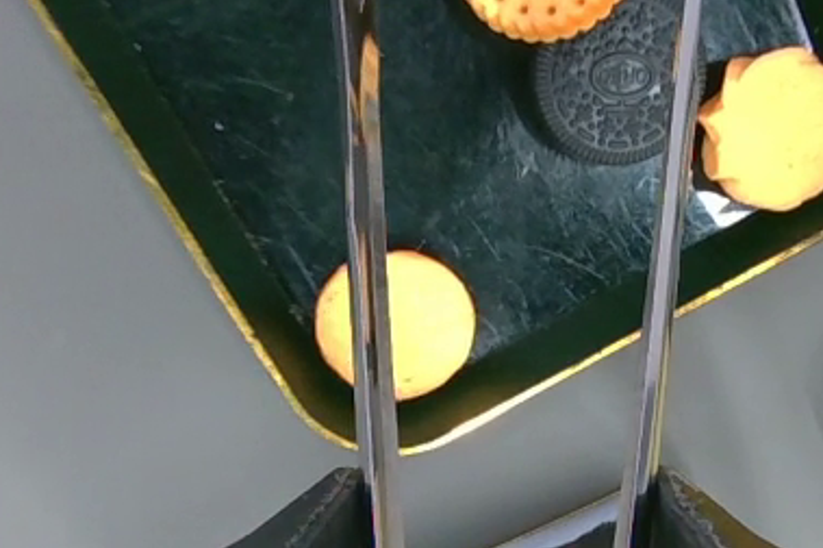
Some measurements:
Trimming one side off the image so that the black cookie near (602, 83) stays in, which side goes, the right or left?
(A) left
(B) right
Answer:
(A)
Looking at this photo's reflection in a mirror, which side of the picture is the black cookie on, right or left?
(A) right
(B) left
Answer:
(B)
